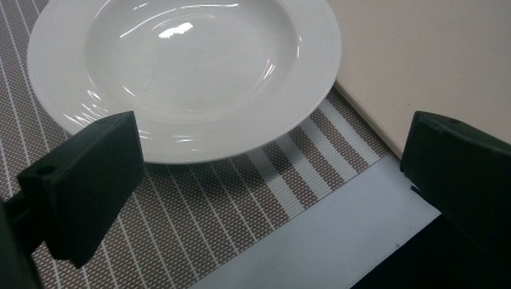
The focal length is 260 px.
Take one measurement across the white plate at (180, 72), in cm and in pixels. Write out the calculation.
Physical span: about 18.6 cm
Edge pixels: (31, 81), (332, 81)
Apparent span = 332 - 31 = 301 px
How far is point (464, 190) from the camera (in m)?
0.067
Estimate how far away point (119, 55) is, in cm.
20.3
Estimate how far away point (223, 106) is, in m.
0.190
